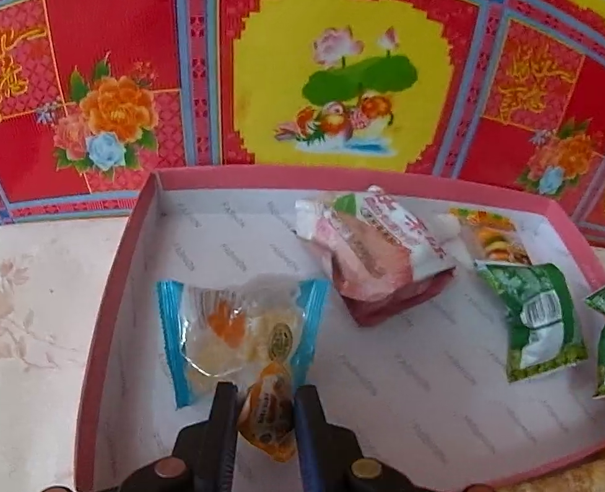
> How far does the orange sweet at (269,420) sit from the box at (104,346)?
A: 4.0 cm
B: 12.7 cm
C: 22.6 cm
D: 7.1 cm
D
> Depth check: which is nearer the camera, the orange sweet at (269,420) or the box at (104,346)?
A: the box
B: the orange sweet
B
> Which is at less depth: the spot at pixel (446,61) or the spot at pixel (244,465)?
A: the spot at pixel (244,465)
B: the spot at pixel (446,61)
A
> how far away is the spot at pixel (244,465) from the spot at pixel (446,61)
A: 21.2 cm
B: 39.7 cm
A
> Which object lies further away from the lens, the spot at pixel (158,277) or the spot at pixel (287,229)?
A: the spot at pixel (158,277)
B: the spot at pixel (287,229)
B
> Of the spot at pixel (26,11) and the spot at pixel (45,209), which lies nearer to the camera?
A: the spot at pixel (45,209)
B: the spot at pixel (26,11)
B
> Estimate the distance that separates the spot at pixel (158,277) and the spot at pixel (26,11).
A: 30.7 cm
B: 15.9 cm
B
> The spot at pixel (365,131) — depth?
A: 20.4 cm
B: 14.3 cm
A
